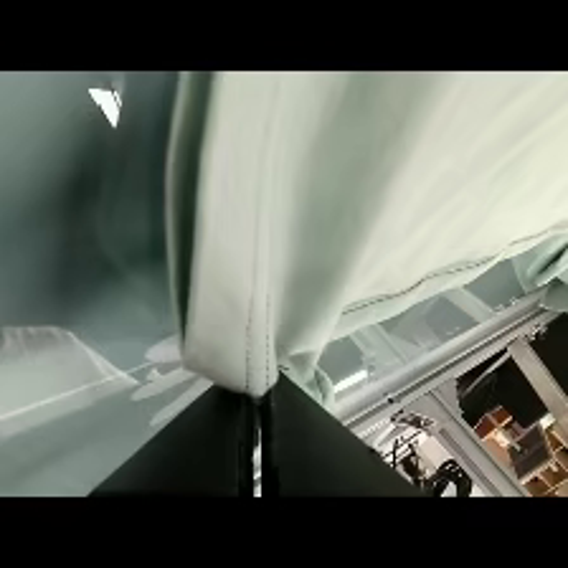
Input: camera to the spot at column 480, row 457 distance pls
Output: 45.9 centimeters.
